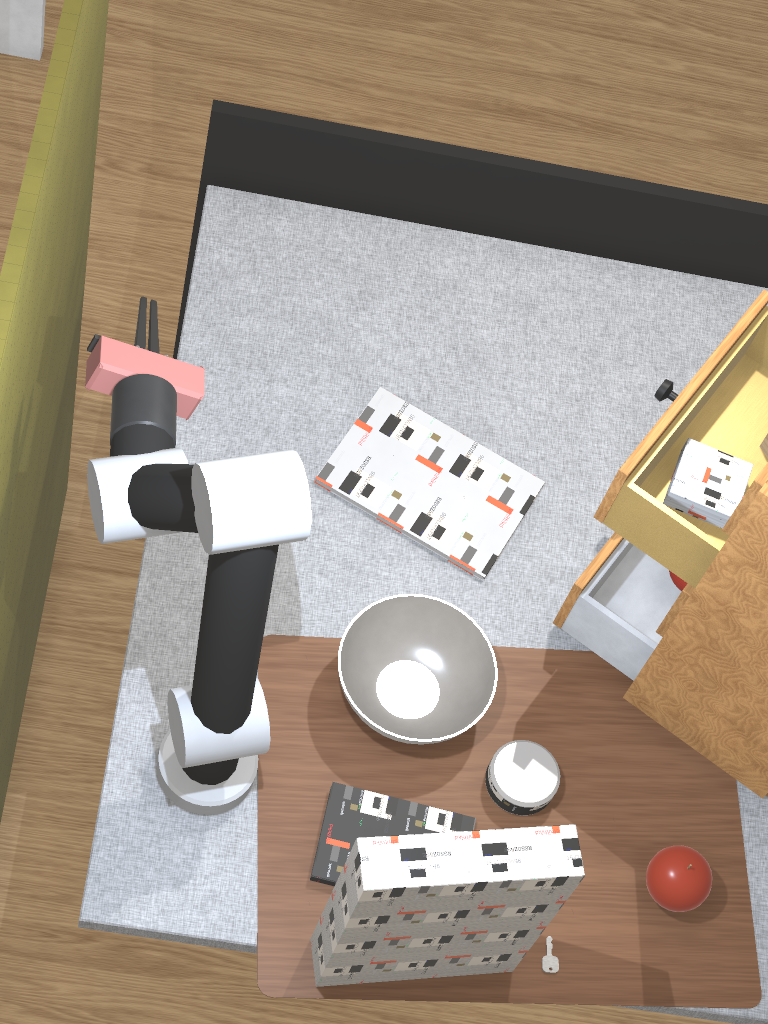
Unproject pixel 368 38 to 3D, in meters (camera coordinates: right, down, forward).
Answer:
(-0.032, -0.971, 4.245)

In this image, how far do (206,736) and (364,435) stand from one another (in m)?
0.565

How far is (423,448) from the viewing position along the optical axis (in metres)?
2.667

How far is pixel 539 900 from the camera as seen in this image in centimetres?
212.9

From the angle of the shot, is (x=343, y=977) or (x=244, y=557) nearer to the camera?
(x=244, y=557)

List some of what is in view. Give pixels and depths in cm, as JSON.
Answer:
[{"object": "key", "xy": [550, 959], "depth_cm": 236.5}, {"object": "box", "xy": [443, 903], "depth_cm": 209.6}]

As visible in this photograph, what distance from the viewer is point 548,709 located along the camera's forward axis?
8.281ft

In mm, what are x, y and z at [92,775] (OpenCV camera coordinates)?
(-473, 427, 3358)

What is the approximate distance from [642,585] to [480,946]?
1.880ft

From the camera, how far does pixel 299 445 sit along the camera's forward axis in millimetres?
2650

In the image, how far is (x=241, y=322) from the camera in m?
2.727

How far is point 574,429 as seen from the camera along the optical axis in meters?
2.736

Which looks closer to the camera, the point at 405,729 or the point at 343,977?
the point at 343,977

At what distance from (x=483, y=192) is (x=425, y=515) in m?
0.475

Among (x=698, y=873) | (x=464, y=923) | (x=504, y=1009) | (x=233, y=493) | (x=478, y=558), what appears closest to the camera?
(x=233, y=493)

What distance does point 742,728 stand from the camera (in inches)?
95.87

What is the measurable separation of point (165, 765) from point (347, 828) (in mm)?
222

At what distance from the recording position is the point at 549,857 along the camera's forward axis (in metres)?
2.079
